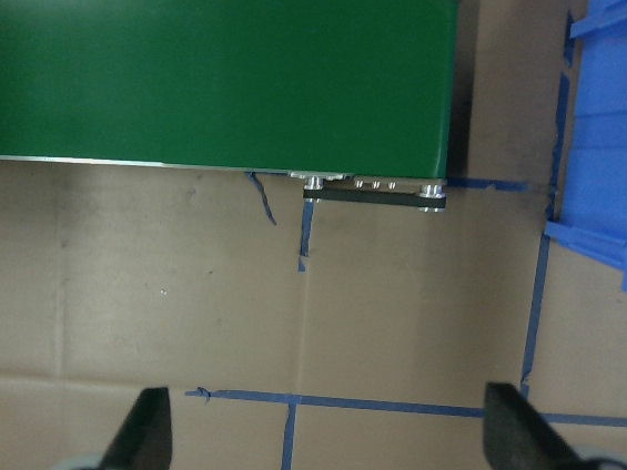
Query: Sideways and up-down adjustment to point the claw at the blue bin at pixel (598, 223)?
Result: Go 25.0 cm right and 1.7 cm up.
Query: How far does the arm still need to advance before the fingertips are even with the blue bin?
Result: Approximately 27.9 cm.
